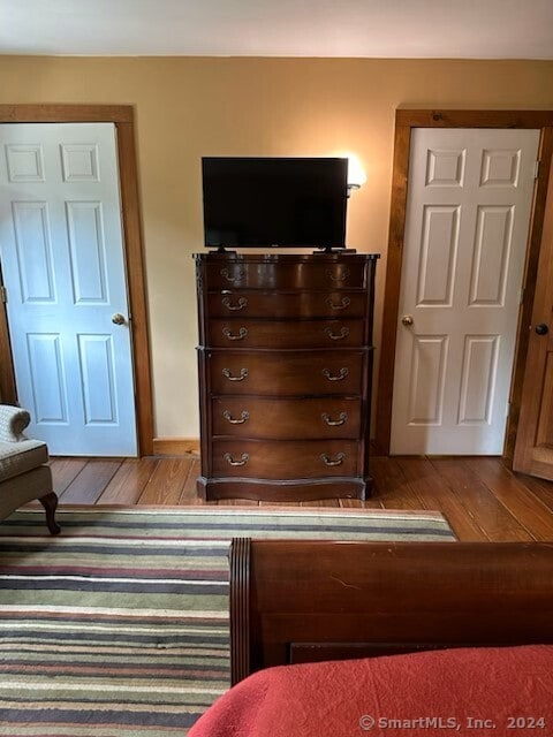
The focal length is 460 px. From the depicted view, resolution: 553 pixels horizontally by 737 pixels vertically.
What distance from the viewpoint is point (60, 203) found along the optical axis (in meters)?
2.73

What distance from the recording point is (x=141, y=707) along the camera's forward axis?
1396mm

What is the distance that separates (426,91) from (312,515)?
2440mm

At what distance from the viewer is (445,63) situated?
102 inches

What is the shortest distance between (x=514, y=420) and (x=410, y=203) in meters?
1.56

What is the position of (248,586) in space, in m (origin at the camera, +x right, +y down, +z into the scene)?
(-0.05, 0.39, 0.83)

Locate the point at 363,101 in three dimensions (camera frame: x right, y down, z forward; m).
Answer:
(0.49, -1.52, 2.63)

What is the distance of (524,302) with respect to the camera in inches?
113

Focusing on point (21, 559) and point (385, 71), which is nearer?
point (21, 559)

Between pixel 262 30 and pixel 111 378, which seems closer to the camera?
pixel 262 30

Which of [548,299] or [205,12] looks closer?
[205,12]

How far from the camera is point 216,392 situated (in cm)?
243

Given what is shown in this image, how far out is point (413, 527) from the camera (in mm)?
2316

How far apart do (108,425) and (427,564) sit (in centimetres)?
260

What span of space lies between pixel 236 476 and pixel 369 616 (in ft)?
5.71

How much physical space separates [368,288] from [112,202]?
1.59 meters

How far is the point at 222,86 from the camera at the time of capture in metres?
2.61

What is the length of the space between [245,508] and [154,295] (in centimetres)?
140

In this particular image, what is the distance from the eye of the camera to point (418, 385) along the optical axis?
9.89 feet

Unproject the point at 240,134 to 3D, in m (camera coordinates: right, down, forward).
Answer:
(-0.21, -1.35, 2.66)

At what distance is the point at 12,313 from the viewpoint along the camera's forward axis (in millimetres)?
2893
